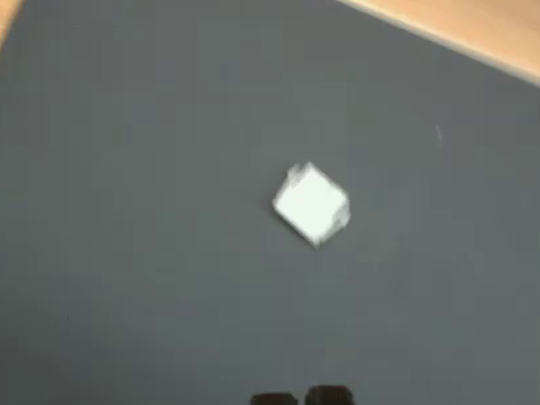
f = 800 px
Estimate the real-world distance between the spot at column 534, row 133 and the spot at column 431, row 48. 58 mm
The spot at column 366, row 385 is how far from the spot at column 356, row 276? 47 mm
How far off is the spot at column 534, row 133 from whoever took this picture? 350 mm
what's the real distance the spot at column 417, row 202 to the spot at column 210, row 85 110 mm
How far is the spot at column 98, row 116 from me, looking through this camera? 384 mm
Estimate the distance from the camera to the spot at column 417, row 202. 353 mm
